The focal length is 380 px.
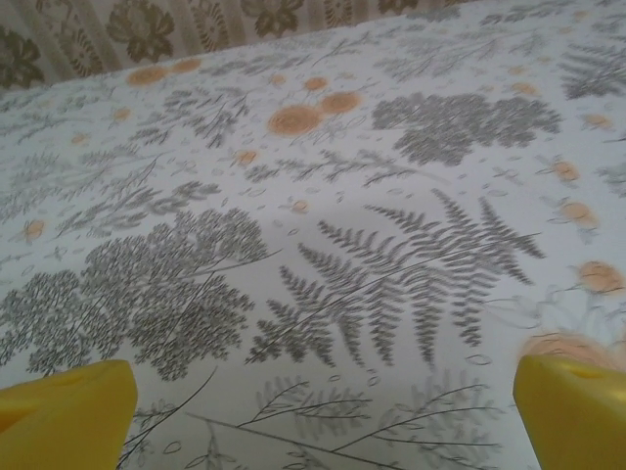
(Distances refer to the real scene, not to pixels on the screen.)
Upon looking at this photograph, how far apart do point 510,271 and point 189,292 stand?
0.167 m

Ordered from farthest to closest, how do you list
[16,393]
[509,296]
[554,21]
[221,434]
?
1. [554,21]
2. [509,296]
3. [221,434]
4. [16,393]

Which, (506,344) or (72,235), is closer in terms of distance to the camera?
(506,344)

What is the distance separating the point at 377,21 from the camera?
0.403 meters

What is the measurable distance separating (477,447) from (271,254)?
132 millimetres

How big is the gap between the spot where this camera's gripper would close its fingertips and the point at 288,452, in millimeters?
77

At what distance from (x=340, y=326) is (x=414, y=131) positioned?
160mm

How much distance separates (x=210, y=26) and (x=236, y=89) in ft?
0.422

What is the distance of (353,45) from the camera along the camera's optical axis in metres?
0.371

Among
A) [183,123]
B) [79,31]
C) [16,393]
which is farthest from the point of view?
[79,31]

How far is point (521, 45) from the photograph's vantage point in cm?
33.8

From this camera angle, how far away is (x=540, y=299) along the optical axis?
18.0 cm

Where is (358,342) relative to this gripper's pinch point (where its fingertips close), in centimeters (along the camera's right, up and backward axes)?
(1.8, -1.5, -8.2)

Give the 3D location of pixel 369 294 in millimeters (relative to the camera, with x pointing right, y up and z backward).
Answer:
(27, -29, -192)

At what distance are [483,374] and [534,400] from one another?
0.266 ft

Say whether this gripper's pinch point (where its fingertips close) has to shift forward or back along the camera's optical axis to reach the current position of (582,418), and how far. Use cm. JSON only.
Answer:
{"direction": "back", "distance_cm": 2.3}

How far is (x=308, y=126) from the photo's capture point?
290mm

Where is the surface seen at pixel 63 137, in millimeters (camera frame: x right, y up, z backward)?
(-213, 83, -318)

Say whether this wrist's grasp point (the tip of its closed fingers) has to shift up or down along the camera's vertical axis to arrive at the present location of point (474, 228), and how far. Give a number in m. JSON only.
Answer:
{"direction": "up", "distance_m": 0.038}

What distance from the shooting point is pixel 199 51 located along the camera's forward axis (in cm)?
42.8

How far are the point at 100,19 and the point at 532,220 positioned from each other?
43.9 centimetres

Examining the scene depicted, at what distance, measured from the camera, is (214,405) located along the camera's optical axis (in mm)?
164

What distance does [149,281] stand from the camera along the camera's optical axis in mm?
211

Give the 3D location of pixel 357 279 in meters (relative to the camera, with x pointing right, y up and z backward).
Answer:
(0.021, -0.023, -0.198)

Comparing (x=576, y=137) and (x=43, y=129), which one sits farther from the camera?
(x=43, y=129)

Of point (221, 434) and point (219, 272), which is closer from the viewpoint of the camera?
point (221, 434)

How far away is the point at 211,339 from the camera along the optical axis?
185 millimetres
